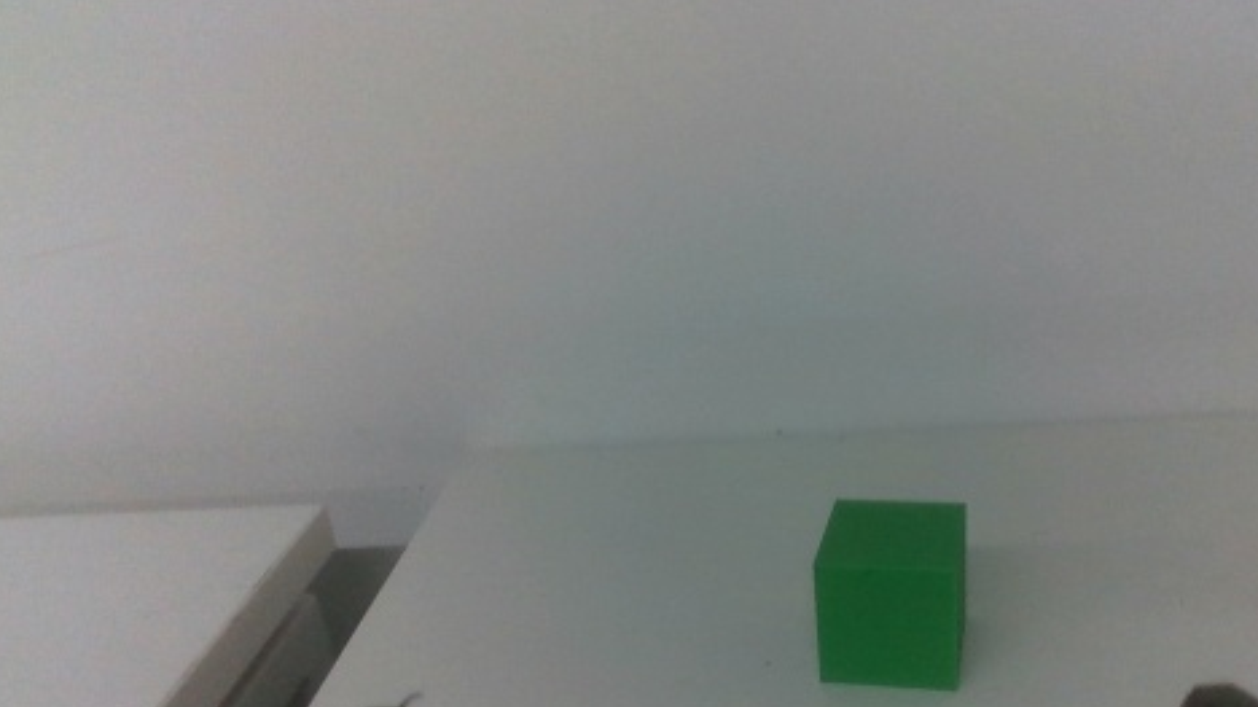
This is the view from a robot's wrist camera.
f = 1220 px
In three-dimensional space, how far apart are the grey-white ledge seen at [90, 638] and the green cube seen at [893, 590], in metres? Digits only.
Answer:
0.340
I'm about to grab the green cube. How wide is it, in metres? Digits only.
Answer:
0.052
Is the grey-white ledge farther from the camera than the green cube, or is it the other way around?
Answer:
grey-white ledge
